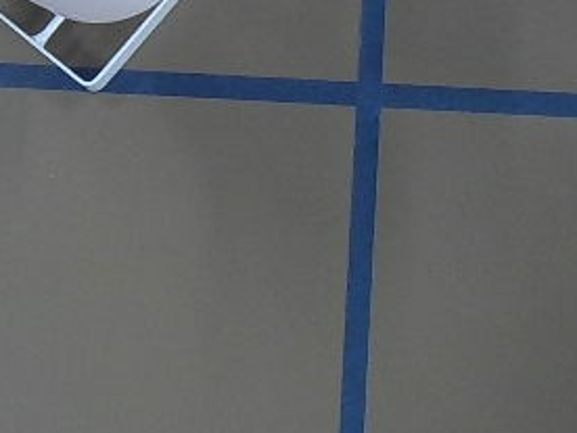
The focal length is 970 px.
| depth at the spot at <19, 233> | 0.39 meters |
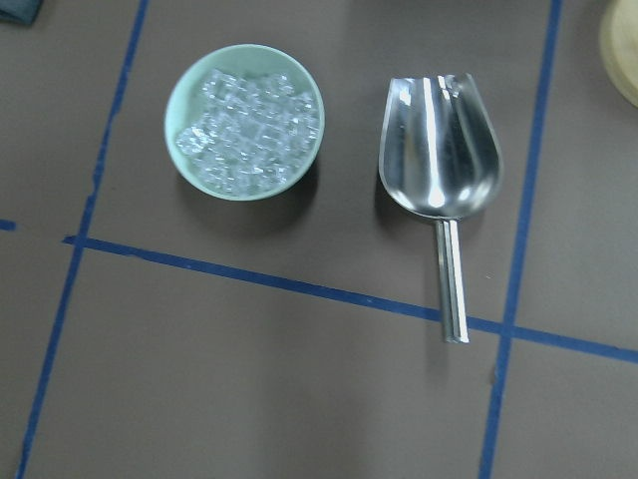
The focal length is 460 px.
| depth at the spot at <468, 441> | 0.38 meters |
